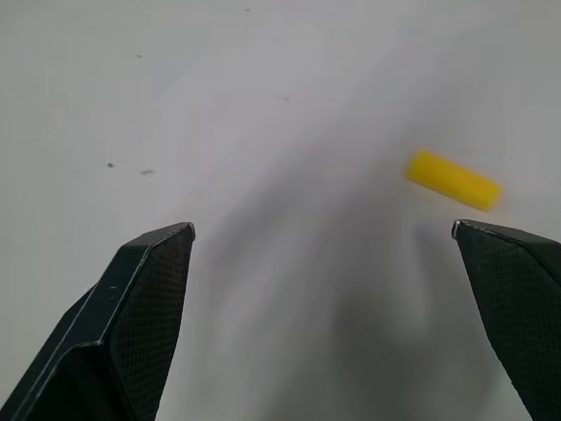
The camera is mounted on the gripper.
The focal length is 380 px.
distance from camera to the surface at (524, 382) = 7.5 cm
the surface at (294, 410) distance to camera = 11.4 cm
3D distance between the surface at (280, 98) and the surface at (182, 250) = 11.5 cm
the surface at (182, 250) depth from viewpoint = 9.4 cm
